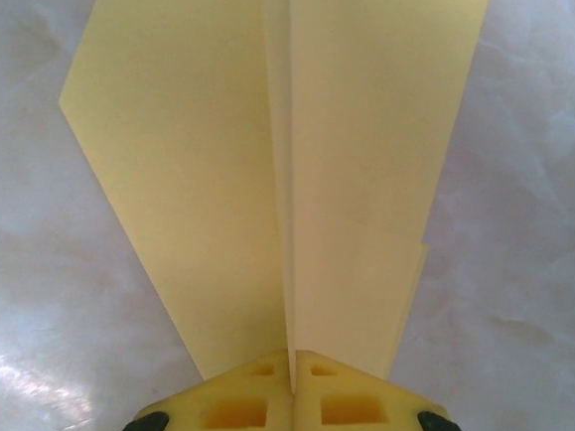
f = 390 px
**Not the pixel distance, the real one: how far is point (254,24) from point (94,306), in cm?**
8.1 cm.

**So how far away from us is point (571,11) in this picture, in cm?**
12.3 cm.

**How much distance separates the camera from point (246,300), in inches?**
3.9 in.

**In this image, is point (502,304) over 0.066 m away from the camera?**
Yes.

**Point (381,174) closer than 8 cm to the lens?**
No.

